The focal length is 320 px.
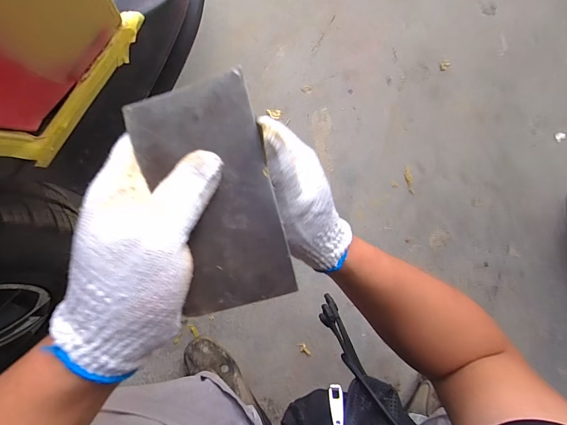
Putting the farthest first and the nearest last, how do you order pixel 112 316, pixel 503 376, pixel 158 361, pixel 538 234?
pixel 158 361
pixel 538 234
pixel 503 376
pixel 112 316

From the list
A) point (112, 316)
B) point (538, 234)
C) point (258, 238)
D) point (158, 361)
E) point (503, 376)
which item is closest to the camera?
point (112, 316)

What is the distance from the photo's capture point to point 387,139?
23.56 inches

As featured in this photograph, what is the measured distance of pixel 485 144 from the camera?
0.58 metres

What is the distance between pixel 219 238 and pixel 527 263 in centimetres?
60.4

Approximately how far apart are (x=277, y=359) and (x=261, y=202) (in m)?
0.51

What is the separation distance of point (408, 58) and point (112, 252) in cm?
63.5

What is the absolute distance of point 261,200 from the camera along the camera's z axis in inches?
7.46

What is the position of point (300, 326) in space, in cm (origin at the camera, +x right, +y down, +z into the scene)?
(3.1, 21.8, 61.1)

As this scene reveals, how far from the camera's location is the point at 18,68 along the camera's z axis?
9.06 inches

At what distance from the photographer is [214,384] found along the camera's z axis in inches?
20.43

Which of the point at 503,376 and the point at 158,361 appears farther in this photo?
the point at 158,361

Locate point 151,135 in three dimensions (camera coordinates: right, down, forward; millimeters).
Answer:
(-78, -45, 186)

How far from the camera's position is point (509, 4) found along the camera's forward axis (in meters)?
0.59

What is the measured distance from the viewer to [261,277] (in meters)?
0.18

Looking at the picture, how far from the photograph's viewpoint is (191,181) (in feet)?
0.57

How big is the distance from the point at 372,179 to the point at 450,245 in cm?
18.3

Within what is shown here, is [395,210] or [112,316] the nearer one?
[112,316]

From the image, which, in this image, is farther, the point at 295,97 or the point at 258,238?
the point at 295,97

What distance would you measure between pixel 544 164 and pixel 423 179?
20.4 cm

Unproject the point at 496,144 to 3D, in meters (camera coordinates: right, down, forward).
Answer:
(0.382, -0.122, 0.581)

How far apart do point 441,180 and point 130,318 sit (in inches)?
22.92

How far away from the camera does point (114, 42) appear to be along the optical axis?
283 mm
